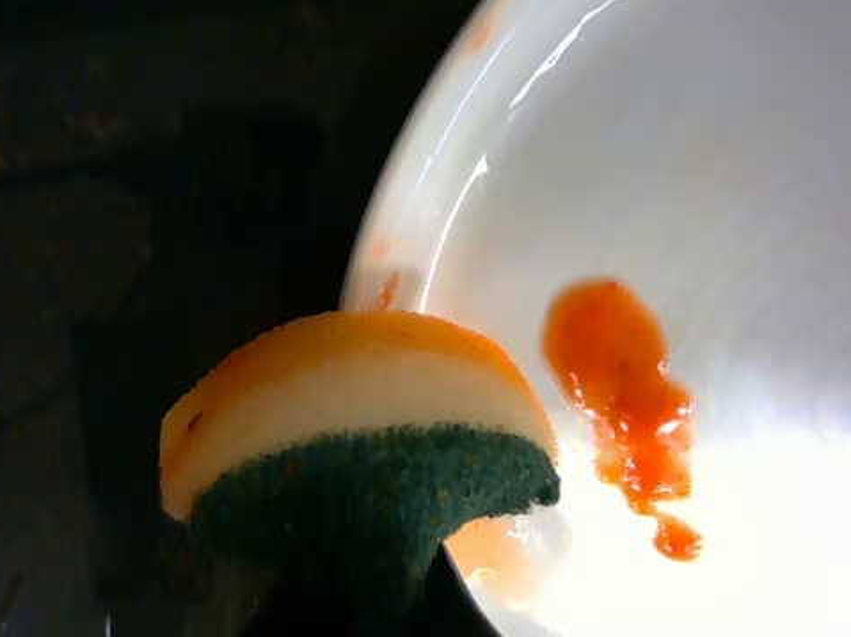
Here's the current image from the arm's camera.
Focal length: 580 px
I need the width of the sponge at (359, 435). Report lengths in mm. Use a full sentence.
To fit around the sponge at (359, 435), the fingers should spread 49 mm.
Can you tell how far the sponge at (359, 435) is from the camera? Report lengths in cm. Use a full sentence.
The sponge at (359, 435) appears at a camera distance of 7.4 cm.
